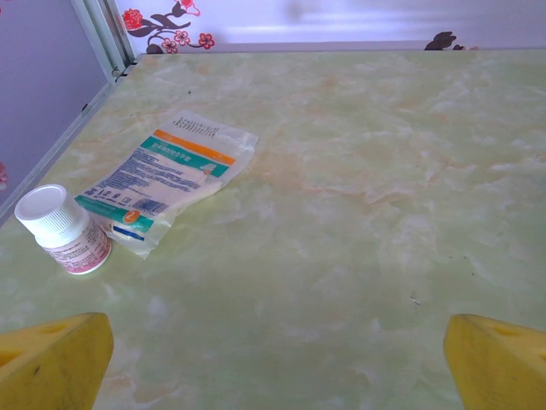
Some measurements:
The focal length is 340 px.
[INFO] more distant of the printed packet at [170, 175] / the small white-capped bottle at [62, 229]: the printed packet
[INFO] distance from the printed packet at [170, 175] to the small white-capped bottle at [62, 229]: 8 cm
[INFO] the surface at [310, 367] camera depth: 16 cm
